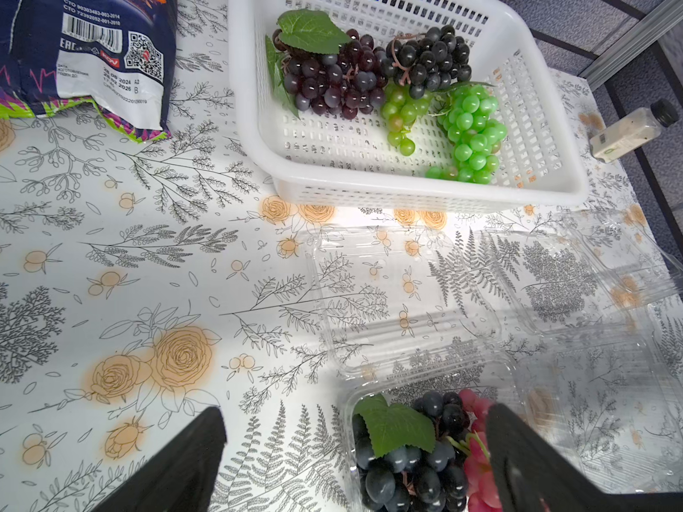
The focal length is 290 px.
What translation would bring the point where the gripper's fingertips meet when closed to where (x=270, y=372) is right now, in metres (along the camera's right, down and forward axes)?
(-0.062, 0.040, 0.146)

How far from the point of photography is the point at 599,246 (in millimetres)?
444

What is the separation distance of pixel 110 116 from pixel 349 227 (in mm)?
220

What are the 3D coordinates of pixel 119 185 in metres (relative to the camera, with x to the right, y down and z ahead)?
(-0.186, -0.055, 0.247)

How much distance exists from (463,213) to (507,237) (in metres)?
0.074

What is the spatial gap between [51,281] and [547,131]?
1.595 ft

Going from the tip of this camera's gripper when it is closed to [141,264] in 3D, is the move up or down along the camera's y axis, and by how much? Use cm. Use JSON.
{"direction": "up", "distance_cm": 4.4}

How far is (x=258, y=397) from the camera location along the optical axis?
0.233 meters

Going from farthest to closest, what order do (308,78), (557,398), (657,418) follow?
(657,418), (557,398), (308,78)

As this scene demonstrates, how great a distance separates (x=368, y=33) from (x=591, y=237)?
44.0 cm

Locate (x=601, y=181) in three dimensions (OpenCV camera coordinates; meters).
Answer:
(0.471, -0.126, 0.504)

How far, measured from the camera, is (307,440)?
0.235 meters

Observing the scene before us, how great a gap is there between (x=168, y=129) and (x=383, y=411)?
0.281m

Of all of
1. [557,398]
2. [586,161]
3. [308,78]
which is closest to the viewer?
[308,78]

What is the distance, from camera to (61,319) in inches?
8.24

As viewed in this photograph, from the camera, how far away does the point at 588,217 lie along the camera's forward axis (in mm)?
457

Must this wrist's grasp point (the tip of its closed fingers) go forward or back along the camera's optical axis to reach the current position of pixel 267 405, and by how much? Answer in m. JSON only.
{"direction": "forward", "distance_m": 0.138}

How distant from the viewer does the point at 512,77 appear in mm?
362

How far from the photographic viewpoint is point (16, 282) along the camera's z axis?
0.208m

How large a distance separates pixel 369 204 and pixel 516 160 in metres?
0.206

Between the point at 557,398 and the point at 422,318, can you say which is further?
the point at 557,398

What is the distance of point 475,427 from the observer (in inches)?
3.43

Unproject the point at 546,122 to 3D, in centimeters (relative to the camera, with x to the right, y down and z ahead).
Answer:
(23.9, -14.6, 32.7)

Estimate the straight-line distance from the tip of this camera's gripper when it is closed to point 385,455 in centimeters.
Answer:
12.3

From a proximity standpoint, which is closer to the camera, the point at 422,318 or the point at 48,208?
the point at 48,208

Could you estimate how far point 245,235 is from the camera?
0.269 metres
